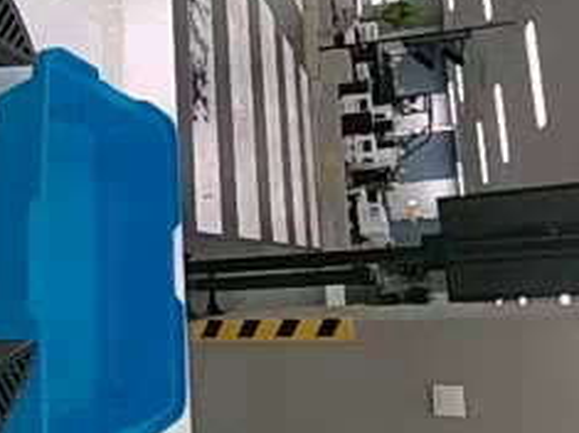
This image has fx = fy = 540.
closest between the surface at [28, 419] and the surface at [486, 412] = surface at [28, 419]
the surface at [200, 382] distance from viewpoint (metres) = 2.61
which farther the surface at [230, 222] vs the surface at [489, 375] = surface at [230, 222]
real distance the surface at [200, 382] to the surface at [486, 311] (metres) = 1.36
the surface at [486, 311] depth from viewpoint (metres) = 2.47
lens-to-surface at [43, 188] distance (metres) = 0.36
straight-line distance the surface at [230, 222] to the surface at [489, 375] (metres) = 1.73
